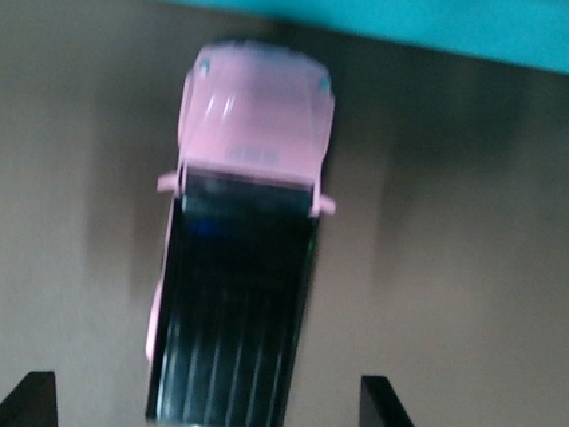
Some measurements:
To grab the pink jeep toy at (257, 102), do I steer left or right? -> right
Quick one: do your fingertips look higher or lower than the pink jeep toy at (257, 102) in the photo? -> lower
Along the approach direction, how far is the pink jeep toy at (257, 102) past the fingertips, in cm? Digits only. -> 2.3
